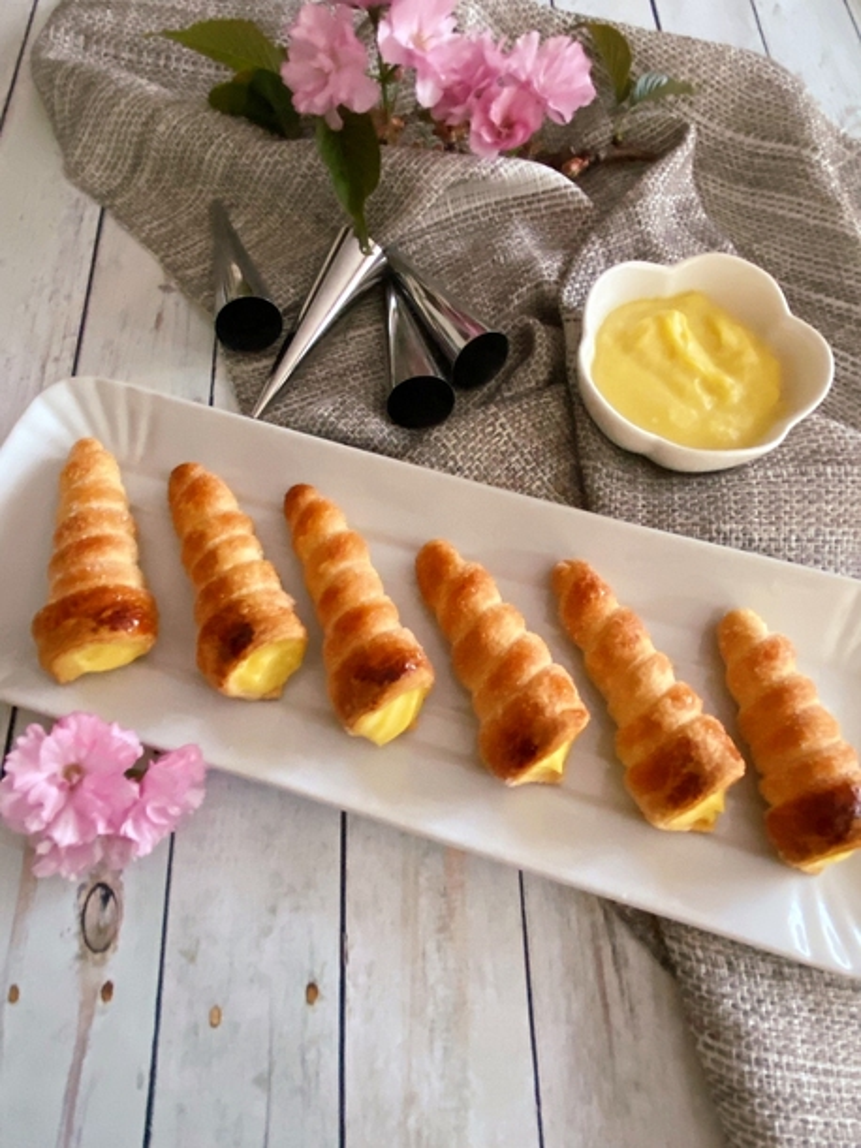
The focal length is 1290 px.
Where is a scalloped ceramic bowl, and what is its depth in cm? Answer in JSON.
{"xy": [741, 305], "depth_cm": 52.8}
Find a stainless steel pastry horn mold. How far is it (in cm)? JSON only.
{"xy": [324, 307], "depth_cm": 53.4}
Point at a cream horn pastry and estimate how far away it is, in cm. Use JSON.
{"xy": [647, 709], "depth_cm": 44.3}
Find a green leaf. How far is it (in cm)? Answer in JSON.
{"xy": [352, 164], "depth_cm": 50.1}
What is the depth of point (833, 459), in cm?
51.5
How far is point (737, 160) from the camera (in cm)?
60.8
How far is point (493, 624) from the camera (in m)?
0.45
